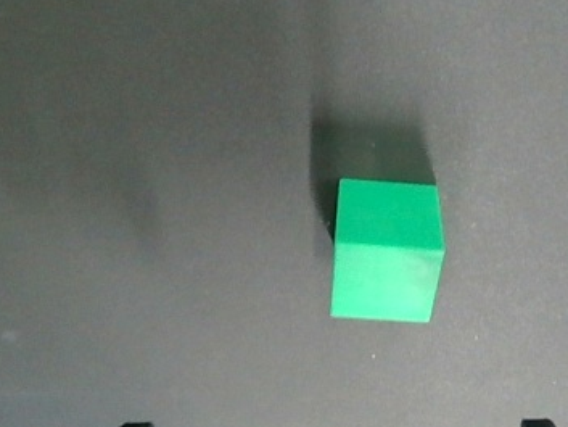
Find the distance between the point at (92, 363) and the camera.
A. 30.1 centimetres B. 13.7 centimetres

A

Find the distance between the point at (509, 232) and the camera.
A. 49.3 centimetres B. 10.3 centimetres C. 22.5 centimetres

C

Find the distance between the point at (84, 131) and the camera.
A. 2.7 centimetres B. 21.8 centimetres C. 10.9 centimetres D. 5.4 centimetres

B

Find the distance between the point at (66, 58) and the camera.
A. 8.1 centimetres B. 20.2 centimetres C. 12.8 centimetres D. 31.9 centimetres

B

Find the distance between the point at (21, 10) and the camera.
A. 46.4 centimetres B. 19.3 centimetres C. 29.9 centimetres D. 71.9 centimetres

B

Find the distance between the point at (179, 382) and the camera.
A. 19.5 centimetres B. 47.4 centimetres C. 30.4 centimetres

C

